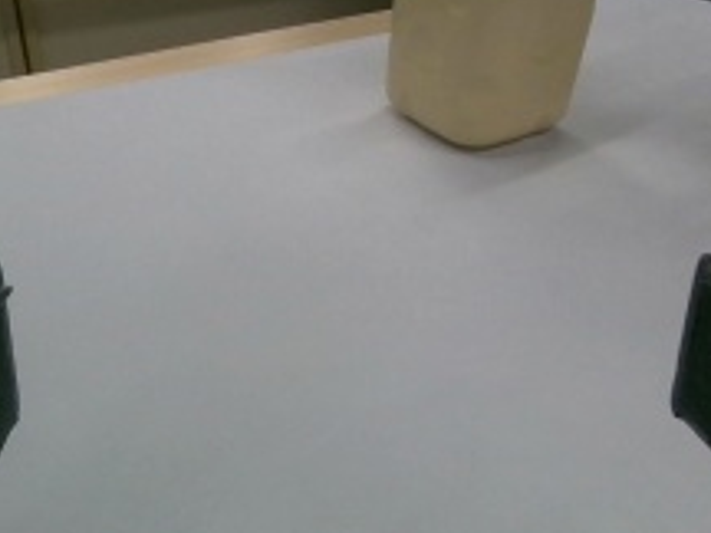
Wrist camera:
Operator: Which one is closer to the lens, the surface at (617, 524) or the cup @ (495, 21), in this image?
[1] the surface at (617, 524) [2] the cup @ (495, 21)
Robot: [1]
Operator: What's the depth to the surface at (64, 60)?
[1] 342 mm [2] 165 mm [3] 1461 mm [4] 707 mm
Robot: [3]
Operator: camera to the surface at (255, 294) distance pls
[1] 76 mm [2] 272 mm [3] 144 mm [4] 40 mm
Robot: [2]
